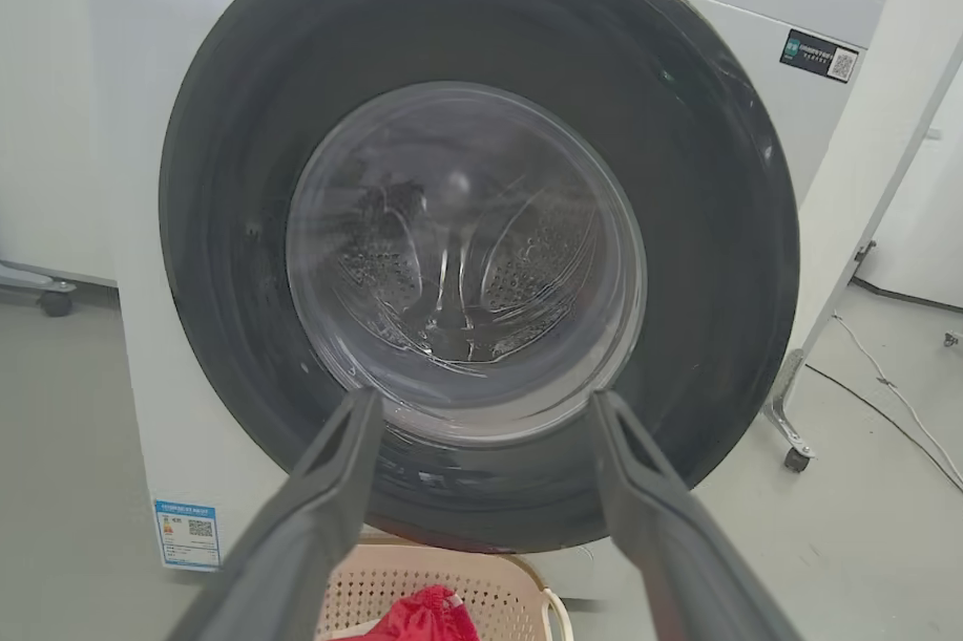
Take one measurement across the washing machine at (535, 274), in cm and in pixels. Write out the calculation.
Real size ≈ 52.5 cm
Edge pixels: (118, 274), (797, 274)
Size in pixels = 797 - 118 = 679 px
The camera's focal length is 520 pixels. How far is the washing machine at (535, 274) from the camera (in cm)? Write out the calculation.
Distance = focal length * real size / size in pixels = 520 * 52.5 / 679 = 40.2 cm
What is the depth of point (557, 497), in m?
0.426
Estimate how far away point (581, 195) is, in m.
0.430
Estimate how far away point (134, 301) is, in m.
0.451
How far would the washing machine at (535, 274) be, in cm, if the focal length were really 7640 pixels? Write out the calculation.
Distance = focal length * real size / size in pixels = 7640 * 52.5 / 679 = 590.7 cm
